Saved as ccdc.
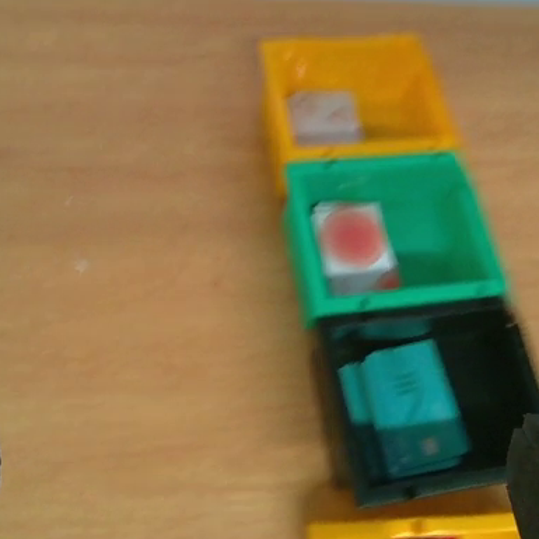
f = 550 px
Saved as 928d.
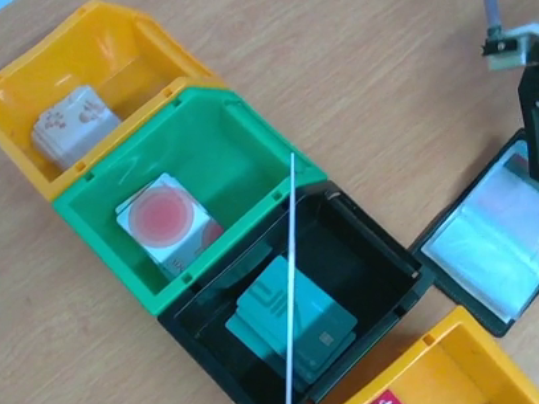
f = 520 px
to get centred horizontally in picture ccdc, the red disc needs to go left.
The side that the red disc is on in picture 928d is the left.
